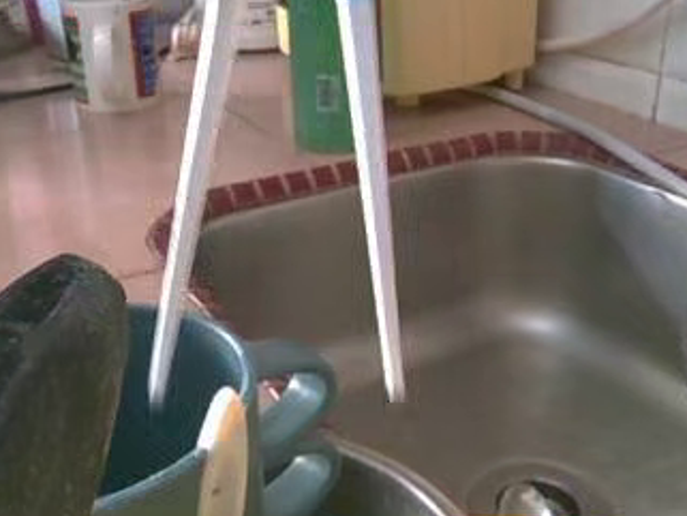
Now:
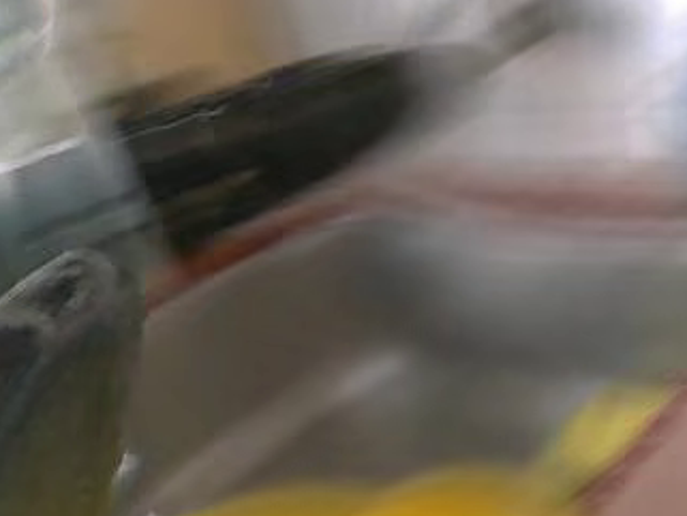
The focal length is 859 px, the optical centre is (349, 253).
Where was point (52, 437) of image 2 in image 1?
on the gripper
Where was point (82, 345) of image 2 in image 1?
on the gripper
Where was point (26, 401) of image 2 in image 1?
on the gripper
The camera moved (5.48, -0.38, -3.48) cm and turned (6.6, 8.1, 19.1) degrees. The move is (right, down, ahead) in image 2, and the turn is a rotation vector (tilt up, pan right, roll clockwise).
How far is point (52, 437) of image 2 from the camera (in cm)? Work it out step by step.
In image 1: it moves with the camera, so can't triangulate
Depth by eye ≈ 7.0 cm
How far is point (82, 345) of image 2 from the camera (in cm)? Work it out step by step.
In image 1: it moves with the camera, so can't triangulate
Depth by eye ≈ 7.9 cm
